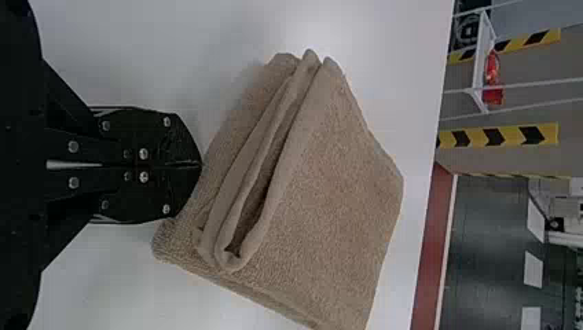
Please tell me the depth of the spot at pixel (x=393, y=297) as seen from the camera. Roughly is fine. -> Approximately 0.4 m
Based on this photo, what's the distance between the spot at pixel (x=393, y=297) and the spot at pixel (x=568, y=153)? Roughly is fine. -> Approximately 2.1 m
Judging from the image, how far is the spot at pixel (x=453, y=98) from the spot at pixel (x=458, y=165)? Roughly is fine. -> Approximately 0.6 m
How far is the spot at pixel (x=487, y=50) from me, looking through this camera? Roughly is fine. -> Approximately 1.9 m
Measure the spot at pixel (x=514, y=62) to the spot at pixel (x=545, y=165), straight line. Roughly is fine. -> Approximately 0.7 m
Guess how far the spot at pixel (x=514, y=62) is from the lens. Roughly is fine. -> Approximately 1.9 m
Distance of the spot at pixel (x=453, y=98) from camera < 4 m? -> Yes
